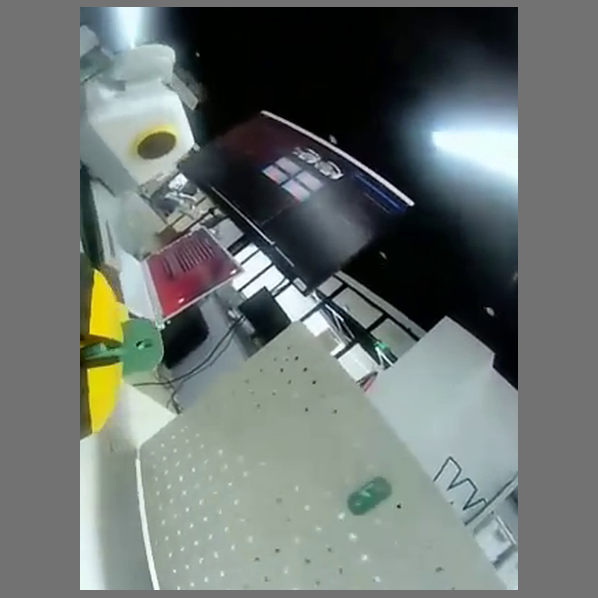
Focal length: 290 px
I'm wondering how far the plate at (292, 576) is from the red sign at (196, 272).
27.8 inches
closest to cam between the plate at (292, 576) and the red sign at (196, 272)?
the plate
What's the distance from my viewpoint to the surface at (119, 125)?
4.2 inches
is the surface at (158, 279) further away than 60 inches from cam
no
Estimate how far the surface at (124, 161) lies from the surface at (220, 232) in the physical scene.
189.5 inches
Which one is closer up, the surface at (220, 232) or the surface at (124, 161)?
the surface at (124, 161)
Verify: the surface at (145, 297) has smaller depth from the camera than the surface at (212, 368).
yes
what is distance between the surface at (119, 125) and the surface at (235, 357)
92.8 inches
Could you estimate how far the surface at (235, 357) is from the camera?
92.4 inches
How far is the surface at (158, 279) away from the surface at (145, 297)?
3.6 inches
